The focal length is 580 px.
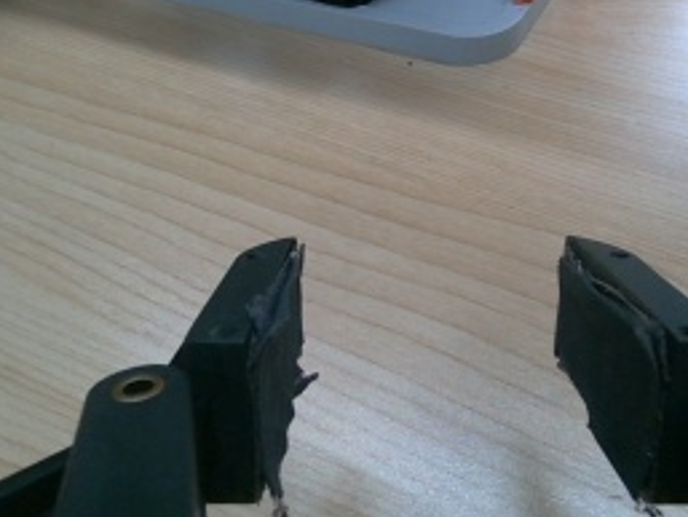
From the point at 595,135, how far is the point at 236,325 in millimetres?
160

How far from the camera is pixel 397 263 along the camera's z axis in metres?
0.17

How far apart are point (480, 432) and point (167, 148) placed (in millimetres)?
148

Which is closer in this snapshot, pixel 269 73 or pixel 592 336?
pixel 592 336

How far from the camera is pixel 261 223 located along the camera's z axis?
18.5 cm

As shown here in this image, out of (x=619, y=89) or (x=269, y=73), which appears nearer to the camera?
(x=619, y=89)

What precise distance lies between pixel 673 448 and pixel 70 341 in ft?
0.50

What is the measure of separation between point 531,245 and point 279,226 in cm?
7.7

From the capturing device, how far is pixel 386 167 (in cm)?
19.3

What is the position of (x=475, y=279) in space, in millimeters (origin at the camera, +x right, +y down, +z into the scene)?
(37, 6, 161)

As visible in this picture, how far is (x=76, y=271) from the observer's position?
7.24 inches

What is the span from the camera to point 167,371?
0.231 feet

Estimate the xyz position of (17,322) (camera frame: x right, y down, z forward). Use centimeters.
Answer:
(-9.4, 1.9, 17.5)

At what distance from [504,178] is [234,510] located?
12.3 cm

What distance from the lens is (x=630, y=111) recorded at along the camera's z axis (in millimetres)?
194

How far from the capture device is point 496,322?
0.498 feet

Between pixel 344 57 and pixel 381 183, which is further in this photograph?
pixel 344 57

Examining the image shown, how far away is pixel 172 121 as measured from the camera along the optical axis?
225 millimetres

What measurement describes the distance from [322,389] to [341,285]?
3.2 cm

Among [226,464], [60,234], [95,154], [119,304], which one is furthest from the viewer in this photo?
[95,154]

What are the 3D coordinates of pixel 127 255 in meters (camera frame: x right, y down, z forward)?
(-0.067, -0.001, 0.185)

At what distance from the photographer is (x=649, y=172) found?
176mm

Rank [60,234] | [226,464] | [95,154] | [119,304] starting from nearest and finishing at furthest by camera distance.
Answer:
[226,464]
[119,304]
[60,234]
[95,154]
